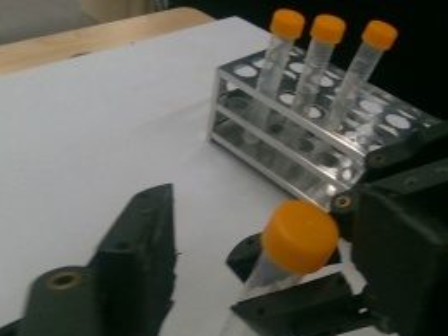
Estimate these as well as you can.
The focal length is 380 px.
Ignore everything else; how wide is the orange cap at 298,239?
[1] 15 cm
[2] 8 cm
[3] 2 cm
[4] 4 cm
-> [3] 2 cm
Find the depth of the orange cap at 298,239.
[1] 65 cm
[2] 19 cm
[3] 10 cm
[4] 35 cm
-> [3] 10 cm
